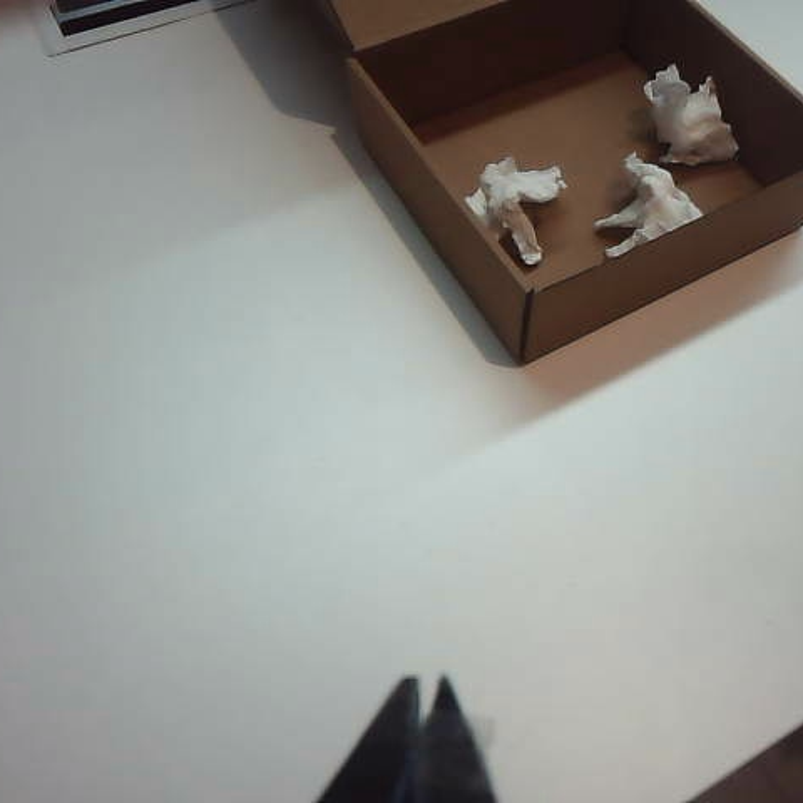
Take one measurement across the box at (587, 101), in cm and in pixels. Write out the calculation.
True size ≈ 21.1 cm
Endpoints: (401, 194), (727, 32)
Size in pixels = √((727 - 401)² + (194 - 32)²) = 364 px
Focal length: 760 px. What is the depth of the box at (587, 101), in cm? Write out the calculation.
Depth = focal length · true size / size in pixels = 760 · 21.1 / 364 = 44.1 cm
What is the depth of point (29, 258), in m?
0.410
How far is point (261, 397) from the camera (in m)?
0.379
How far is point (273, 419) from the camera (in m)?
0.373
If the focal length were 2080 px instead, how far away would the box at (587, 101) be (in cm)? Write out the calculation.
Depth = focal length · true size / size in pixels = 2080 · 21.1 / 364 = 120.6 cm
